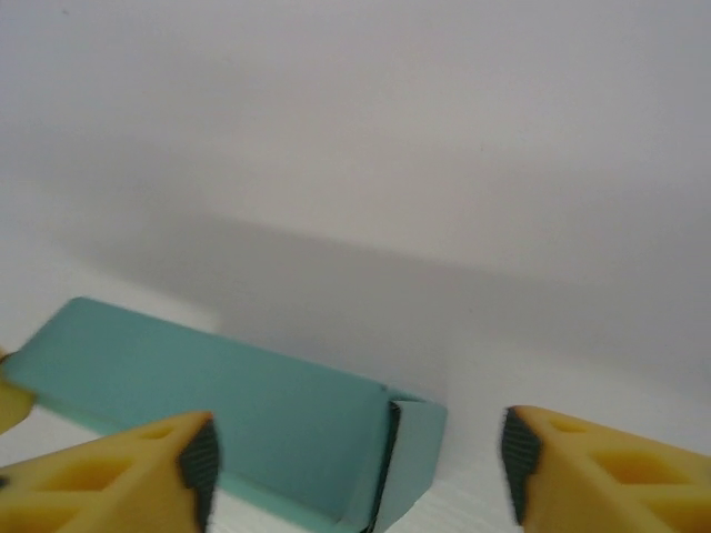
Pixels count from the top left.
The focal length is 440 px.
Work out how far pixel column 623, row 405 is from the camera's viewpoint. approximately 0.198 m
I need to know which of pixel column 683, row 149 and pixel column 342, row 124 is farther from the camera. pixel column 342, row 124
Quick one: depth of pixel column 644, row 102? approximately 0.241 m
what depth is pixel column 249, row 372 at approximately 0.137 m
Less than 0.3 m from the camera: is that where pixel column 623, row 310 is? yes
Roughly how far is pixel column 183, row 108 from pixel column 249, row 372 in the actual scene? approximately 0.294 m
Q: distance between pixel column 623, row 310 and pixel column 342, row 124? approximately 0.205 m
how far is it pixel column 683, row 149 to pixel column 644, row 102 approximately 0.035 m
